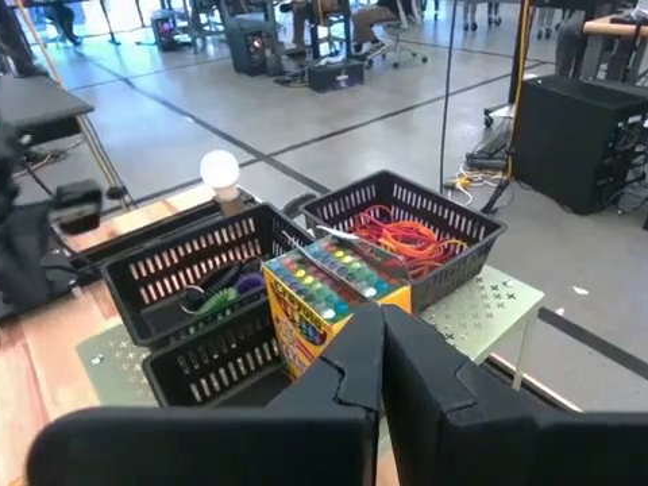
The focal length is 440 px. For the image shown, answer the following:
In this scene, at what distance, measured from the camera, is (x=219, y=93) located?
474.0cm

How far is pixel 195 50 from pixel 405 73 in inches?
117.19

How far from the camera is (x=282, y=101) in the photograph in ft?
14.081

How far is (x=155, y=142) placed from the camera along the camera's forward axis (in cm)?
363.0

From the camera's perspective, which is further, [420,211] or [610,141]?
[610,141]

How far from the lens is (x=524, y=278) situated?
183.3 cm

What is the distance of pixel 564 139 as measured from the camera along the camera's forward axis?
2.130 meters

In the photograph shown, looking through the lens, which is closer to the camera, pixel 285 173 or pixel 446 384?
pixel 446 384

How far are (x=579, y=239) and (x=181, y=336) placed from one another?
2.171 meters

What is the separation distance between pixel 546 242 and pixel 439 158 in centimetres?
110.6

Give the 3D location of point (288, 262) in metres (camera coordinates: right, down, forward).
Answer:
(-0.021, 0.012, 0.267)

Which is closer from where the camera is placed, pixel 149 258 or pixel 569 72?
pixel 149 258

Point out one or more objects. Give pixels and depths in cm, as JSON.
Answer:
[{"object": "upright crayon box", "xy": [315, 304], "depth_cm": 23.2}]

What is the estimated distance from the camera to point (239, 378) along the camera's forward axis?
311 millimetres

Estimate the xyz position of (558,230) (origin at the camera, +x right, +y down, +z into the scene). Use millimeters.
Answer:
(1159, -63, 2104)

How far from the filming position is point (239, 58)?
512.6cm

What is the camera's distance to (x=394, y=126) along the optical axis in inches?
137.50

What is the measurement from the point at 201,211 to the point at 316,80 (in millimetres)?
4042
